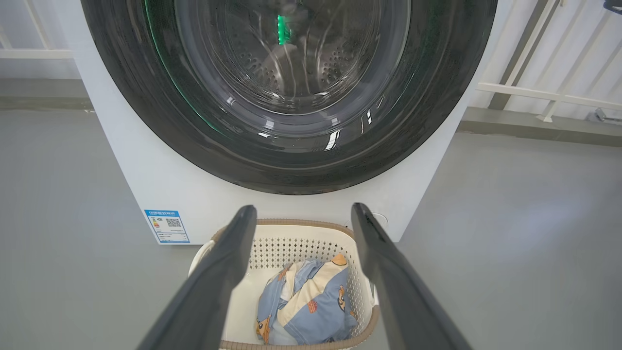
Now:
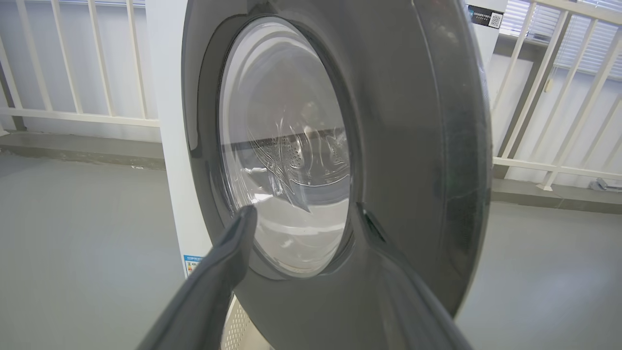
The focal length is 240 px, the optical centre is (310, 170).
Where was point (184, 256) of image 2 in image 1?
[146, 211]
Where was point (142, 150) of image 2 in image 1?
hidden
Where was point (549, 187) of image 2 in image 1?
[549, 118]
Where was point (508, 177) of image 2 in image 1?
[507, 108]
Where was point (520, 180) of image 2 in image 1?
[519, 111]
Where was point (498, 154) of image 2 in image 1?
[501, 81]
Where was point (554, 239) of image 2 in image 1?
[551, 171]
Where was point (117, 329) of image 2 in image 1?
[80, 295]
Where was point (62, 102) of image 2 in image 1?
out of view
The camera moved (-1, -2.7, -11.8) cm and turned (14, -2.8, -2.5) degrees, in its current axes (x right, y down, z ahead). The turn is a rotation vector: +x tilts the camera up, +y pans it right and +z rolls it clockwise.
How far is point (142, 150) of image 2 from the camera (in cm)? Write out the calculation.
In image 1: hidden, so can't triangulate
Estimated depth ≈ 124.1 cm
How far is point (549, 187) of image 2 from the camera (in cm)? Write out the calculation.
In image 1: (549, 118)
Lens distortion: too large to triangulate
Estimated depth ≈ 137.6 cm
